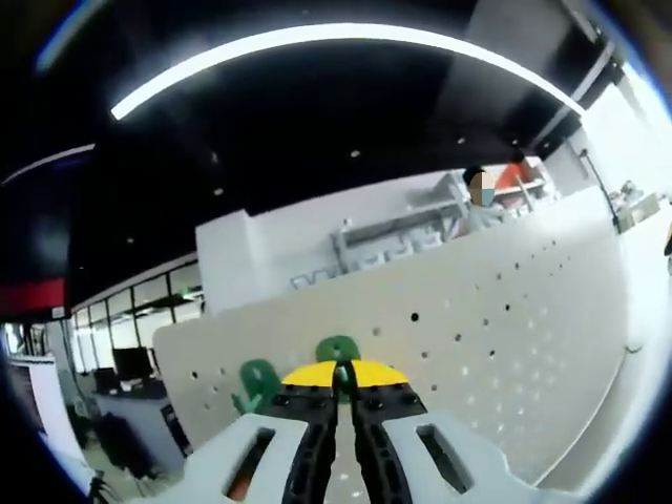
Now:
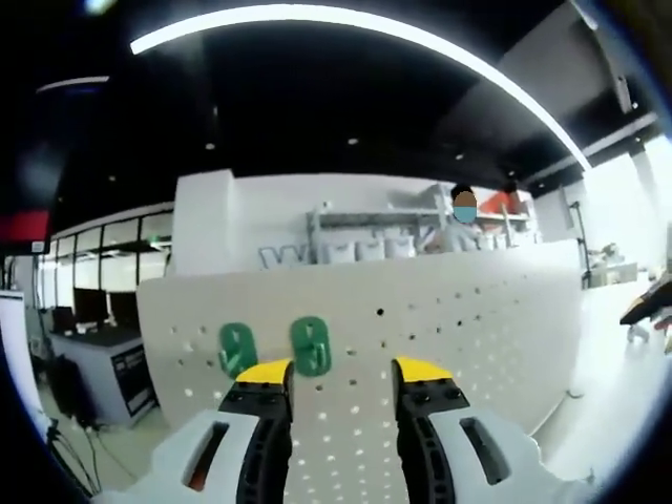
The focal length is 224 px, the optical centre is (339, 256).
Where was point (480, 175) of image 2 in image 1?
[486, 153]
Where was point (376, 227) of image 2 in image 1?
[401, 232]
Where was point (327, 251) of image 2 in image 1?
[357, 267]
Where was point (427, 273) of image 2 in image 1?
[458, 259]
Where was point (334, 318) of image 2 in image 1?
[364, 333]
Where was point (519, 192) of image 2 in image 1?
[528, 159]
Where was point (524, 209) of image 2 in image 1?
[537, 174]
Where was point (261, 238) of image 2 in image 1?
[291, 269]
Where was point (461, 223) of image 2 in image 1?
[481, 206]
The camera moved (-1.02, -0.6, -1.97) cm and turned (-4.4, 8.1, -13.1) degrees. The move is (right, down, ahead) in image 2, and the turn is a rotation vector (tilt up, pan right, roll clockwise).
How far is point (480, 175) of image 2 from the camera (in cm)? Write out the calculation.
In image 1: (486, 153)
Lens distortion: too large to triangulate
Depth by eye: about 302.1 cm
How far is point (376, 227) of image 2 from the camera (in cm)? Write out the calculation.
In image 1: (401, 232)
Lens distortion: small
Without the rotation = (401, 232) rotated by (4.4, -8.1, 13.1) degrees = (374, 226)
Disparity in x = 374 - 376 = -2 px, too small to triangulate
Depth by eye: about 285.1 cm
